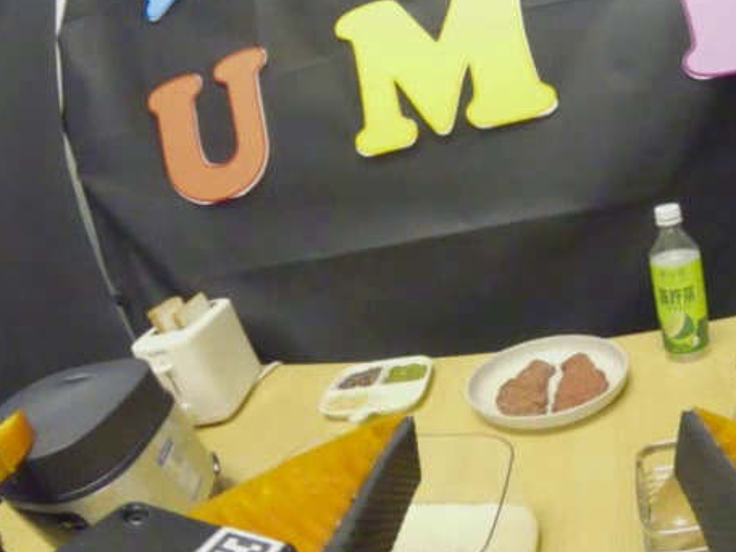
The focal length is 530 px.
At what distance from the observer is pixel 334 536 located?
0.092 metres

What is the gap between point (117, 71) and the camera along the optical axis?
1.083 m

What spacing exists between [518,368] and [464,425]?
0.132 m

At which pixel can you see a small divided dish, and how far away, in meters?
[376,384], 0.751 meters

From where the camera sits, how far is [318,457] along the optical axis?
0.127 m

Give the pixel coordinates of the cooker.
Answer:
(92, 446)

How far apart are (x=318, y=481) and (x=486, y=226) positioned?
0.767 m

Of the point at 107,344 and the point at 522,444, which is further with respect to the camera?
the point at 107,344

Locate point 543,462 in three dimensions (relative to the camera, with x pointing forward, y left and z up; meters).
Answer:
(0.466, -0.158, -0.214)

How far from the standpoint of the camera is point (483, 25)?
2.478 ft

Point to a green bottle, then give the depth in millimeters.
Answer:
(678, 283), 514 millimeters

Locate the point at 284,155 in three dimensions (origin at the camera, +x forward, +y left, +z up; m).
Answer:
(0.967, 0.168, 0.250)

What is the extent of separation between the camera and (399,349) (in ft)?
3.179

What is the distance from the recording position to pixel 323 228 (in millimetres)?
968

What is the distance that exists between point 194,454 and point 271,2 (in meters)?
0.891

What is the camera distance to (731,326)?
570 millimetres

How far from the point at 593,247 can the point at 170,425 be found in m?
0.672

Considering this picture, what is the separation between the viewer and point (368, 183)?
91.1 centimetres

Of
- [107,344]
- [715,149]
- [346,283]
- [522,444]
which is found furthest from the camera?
[107,344]

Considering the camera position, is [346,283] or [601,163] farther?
[346,283]
